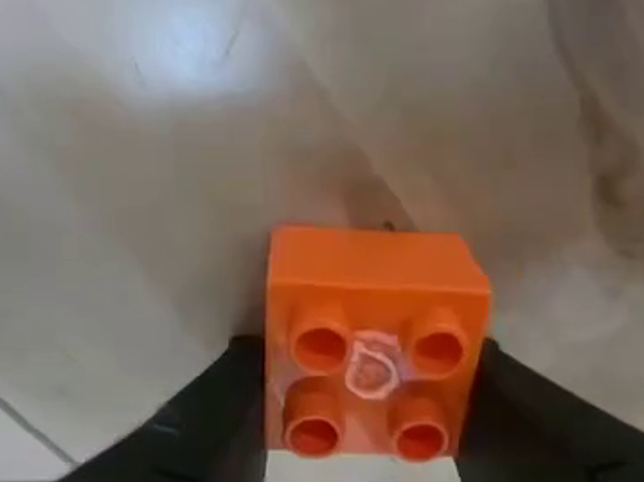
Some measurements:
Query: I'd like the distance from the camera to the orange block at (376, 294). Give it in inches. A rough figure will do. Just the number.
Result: 3
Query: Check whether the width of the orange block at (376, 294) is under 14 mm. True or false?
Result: false
